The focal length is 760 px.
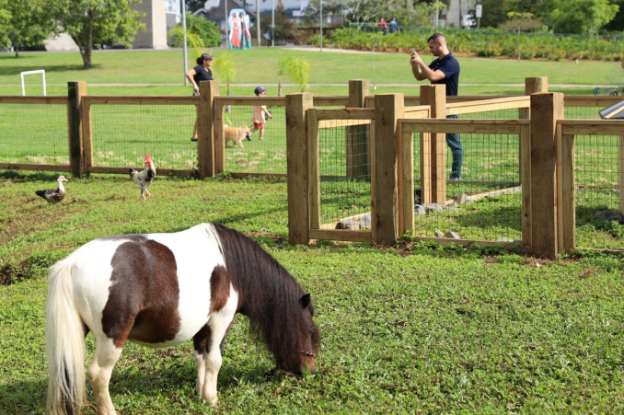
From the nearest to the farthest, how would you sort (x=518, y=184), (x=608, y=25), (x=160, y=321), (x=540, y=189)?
1. (x=160, y=321)
2. (x=540, y=189)
3. (x=518, y=184)
4. (x=608, y=25)

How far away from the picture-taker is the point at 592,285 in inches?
244

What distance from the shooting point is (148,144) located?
16169mm

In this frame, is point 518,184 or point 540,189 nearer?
point 540,189

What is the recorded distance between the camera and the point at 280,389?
4.50 meters

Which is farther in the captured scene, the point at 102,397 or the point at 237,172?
the point at 237,172

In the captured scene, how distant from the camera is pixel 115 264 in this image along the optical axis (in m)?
3.81

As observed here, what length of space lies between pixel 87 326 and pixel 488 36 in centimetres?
5043

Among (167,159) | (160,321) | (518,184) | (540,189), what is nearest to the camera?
(160,321)

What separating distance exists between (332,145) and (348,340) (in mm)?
10418

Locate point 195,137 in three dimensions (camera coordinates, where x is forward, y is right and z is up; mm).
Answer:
(16164, -2466, 1482)

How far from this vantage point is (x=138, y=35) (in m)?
65.9

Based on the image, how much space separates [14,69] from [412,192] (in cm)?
3999

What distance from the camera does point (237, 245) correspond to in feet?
14.2

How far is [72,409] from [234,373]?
116 centimetres

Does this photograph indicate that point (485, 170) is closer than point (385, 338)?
No

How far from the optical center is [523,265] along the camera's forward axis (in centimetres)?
699

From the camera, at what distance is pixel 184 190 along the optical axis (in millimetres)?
11493

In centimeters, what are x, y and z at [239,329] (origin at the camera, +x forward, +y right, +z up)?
(554, -52, -89)

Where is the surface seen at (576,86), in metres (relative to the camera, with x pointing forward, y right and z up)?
(29.66, 10.31, 4.70)

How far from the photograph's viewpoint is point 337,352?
4975 mm

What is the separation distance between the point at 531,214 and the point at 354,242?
1874mm

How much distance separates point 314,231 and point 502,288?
2511 mm
